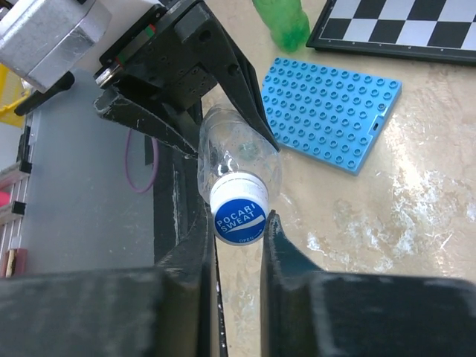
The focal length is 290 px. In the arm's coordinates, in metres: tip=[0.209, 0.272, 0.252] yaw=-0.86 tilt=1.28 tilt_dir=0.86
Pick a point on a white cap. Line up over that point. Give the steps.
White cap: at (239, 195)
Going straight down, the gripper lands at: (241, 218)
Gap right in the image ≈ 0.008 m
Gap up in the image ≈ 0.006 m
Image right, in the arm's axes = (cos(yaw), sin(yaw)) = (cos(-0.86), sin(-0.86)) = (0.652, -0.758)
Image up, in the arm's axes = (-sin(yaw), cos(yaw)) = (0.758, 0.652)
Move = gap right × image right + gap up × image up = 0.008 × (0.652, -0.758) + 0.006 × (0.758, 0.652) = (0.010, -0.002) m
Target = tip + move = (0.209, 0.272) + (0.010, -0.002) = (0.219, 0.270) m
Distance to move = √(0.010² + (-0.002)²) = 0.010 m
Lined up before the move (within 0.02 m)? 0.010 < 0.02, so yes
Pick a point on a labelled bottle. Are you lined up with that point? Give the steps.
Labelled bottle: at (239, 178)
Going straight down, the gripper lands at: (241, 218)
Gap right in the image ≈ 0.004 m
Gap up in the image ≈ 0.018 m
Image right, in the arm's axes = (cos(yaw), sin(yaw)) = (cos(-0.86), sin(-0.86)) = (0.652, -0.758)
Image up, in the arm's axes = (-sin(yaw), cos(yaw)) = (0.758, 0.652)
Move = gap right × image right + gap up × image up = 0.004 × (0.652, -0.758) + 0.018 × (0.758, 0.652) = (0.016, 0.009) m
Target = tip + move = (0.209, 0.272) + (0.016, 0.009) = (0.225, 0.281) m
Distance to move = √(0.016² + 0.009²) = 0.018 m
Lined up (within 0.02 m)? 0.018 < 0.02, so yes
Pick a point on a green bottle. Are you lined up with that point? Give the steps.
Green bottle: at (285, 18)
Going straight down, the gripper lands at: (241, 218)
Gap right in the image ≈ -0.015 m (as if seen from straight overhead; perspective puts the point's pixel right of the landing spot)
Gap up in the image ≈ 0.323 m
Image right, in the arm's axes = (cos(yaw), sin(yaw)) = (cos(-0.86), sin(-0.86)) = (0.652, -0.758)
Image up, in the arm's axes = (-sin(yaw), cos(yaw)) = (0.758, 0.652)
Move = gap right × image right + gap up × image up = -0.015 × (0.652, -0.758) + 0.323 × (0.758, 0.652) = (0.235, 0.222) m
Target = tip + move = (0.209, 0.272) + (0.235, 0.222) = (0.444, 0.494) m
Distance to move = √(0.235² + 0.222²) = 0.323 m
Lined up (within 0.02 m)? 0.323 ≥ 0.02, so no
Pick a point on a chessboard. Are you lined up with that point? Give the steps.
Chessboard: at (427, 30)
Going straight down, the gripper lands at: (241, 218)
Gap right in the image ≈ 0.148 m
Gap up in the image ≈ 0.264 m
Image right, in the arm's axes = (cos(yaw), sin(yaw)) = (cos(-0.86), sin(-0.86)) = (0.652, -0.758)
Image up, in the arm's axes = (-sin(yaw), cos(yaw)) = (0.758, 0.652)
Move = gap right × image right + gap up × image up = 0.148 × (0.652, -0.758) + 0.264 × (0.758, 0.652) = (0.297, 0.060) m
Target = tip + move = (0.209, 0.272) + (0.297, 0.060) = (0.506, 0.332) m
Distance to move = √(0.297² + 0.060²) = 0.303 m
Lined up (within 0.02 m)? 0.303 ≥ 0.02, so no
